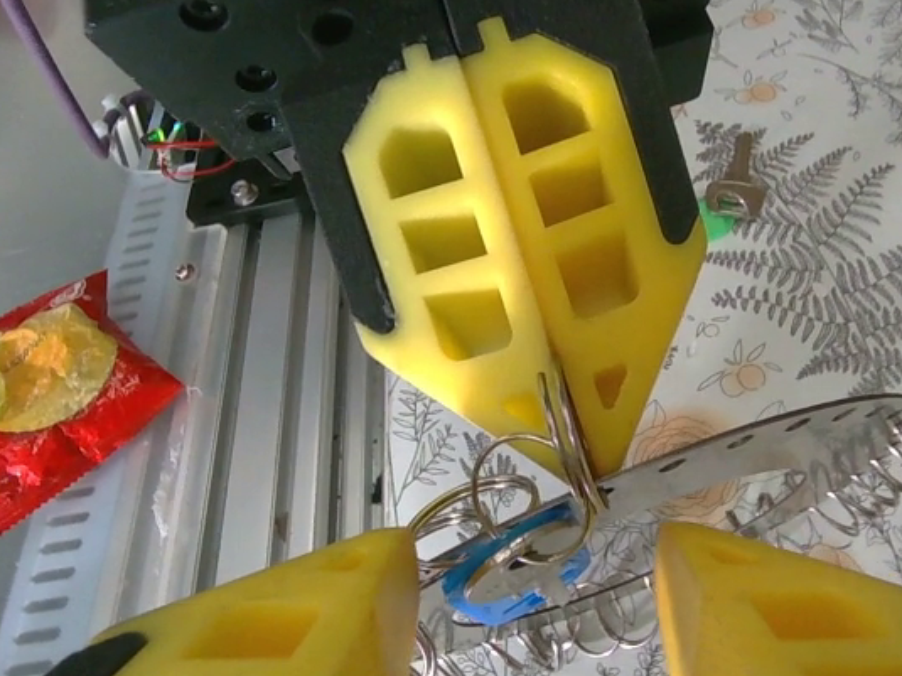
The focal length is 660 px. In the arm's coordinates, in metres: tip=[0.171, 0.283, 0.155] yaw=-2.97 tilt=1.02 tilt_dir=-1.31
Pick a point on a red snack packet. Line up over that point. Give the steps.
Red snack packet: at (73, 390)
Going straight down, the gripper lands at: (550, 576)
Gap right in the picture ~ -0.209 m
Gap up in the picture ~ 0.099 m
Picture right, in the arm's axes = (cos(yaw), sin(yaw)) = (cos(-2.97), sin(-2.97)) = (-0.985, -0.171)
Picture up, in the arm's axes = (-sin(yaw), cos(yaw)) = (0.171, -0.985)
Move = gap right * picture right + gap up * picture up = -0.209 * (-0.985, -0.171) + 0.099 * (0.171, -0.985) = (0.223, -0.062) m
Target = tip + move = (0.171, 0.283) + (0.223, -0.062) = (0.394, 0.221) m
Length of the move = sqrt(0.223**2 + (-0.062)**2) = 0.231 m
Already lined up (within 0.02 m)? 0.231 >= 0.02, so no
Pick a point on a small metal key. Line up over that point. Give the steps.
Small metal key: at (732, 196)
Going straight down, the gripper lands at: (550, 576)
Gap right in the picture ~ 0.072 m
Gap up in the picture ~ 0.176 m
Picture right, in the arm's axes = (cos(yaw), sin(yaw)) = (cos(-2.97), sin(-2.97)) = (-0.985, -0.171)
Picture up, in the arm's axes = (-sin(yaw), cos(yaw)) = (0.171, -0.985)
Move = gap right * picture right + gap up * picture up = 0.072 * (-0.985, -0.171) + 0.176 * (0.171, -0.985) = (-0.041, -0.186) m
Target = tip + move = (0.171, 0.283) + (-0.041, -0.186) = (0.130, 0.097) m
Length of the move = sqrt((-0.041)**2 + (-0.186)**2) = 0.190 m
Already lined up (within 0.02 m)? 0.190 >= 0.02, so no
